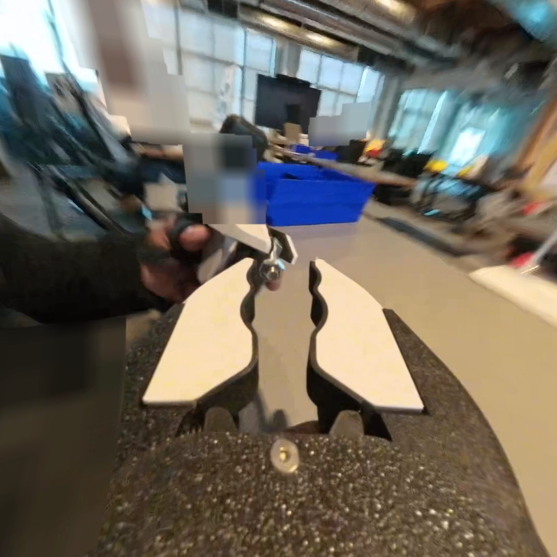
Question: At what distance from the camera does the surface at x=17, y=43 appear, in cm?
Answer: 340.5

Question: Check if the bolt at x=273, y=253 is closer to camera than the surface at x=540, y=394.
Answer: yes

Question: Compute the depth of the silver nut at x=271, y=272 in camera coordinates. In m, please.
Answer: 0.149

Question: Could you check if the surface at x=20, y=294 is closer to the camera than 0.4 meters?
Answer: yes

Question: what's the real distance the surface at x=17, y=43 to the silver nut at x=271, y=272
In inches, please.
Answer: 222.7

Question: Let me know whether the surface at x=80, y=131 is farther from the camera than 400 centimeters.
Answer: no

